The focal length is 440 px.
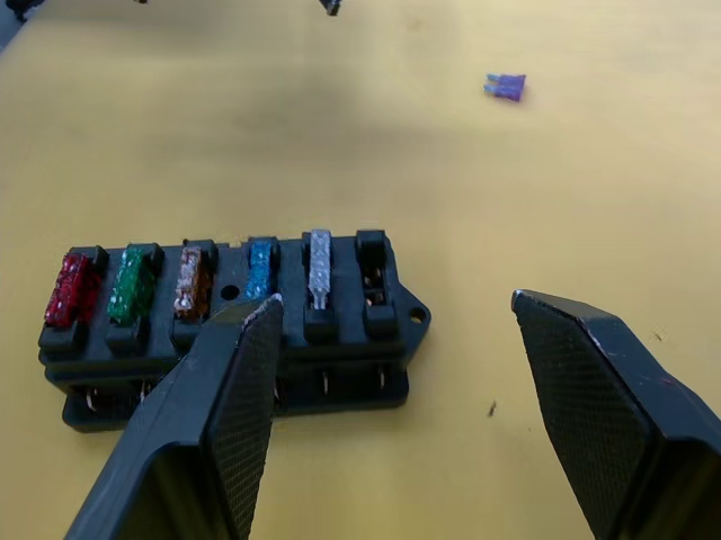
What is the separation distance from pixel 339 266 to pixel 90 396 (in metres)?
0.083

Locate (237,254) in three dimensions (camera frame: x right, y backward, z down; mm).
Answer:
(-39, -139, -4)

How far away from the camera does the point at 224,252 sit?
14.0 cm

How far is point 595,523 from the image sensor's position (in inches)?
2.80

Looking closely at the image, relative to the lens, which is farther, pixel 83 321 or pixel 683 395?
pixel 83 321

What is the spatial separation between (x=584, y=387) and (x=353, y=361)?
0.069 m

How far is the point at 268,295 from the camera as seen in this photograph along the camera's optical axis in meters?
0.125

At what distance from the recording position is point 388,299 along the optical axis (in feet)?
0.426

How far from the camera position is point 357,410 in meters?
0.138

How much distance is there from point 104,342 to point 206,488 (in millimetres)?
77

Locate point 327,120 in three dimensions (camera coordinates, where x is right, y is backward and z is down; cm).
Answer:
(-1.6, -21.4, -7.1)

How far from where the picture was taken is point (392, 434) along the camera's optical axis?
0.136 m

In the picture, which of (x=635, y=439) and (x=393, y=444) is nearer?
(x=635, y=439)

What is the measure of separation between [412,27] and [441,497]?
9.92 inches

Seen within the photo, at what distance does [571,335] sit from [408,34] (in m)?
0.237

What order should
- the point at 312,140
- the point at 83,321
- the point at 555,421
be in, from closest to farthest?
1. the point at 555,421
2. the point at 83,321
3. the point at 312,140

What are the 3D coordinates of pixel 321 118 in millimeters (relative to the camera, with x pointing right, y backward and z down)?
(-19, -215, -72)

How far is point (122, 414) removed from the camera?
129 millimetres

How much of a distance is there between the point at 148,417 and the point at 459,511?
3.64 inches

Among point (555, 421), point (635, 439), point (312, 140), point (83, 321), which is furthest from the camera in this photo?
point (312, 140)

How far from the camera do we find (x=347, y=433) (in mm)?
137

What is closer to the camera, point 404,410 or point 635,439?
point 635,439

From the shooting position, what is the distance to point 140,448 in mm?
58
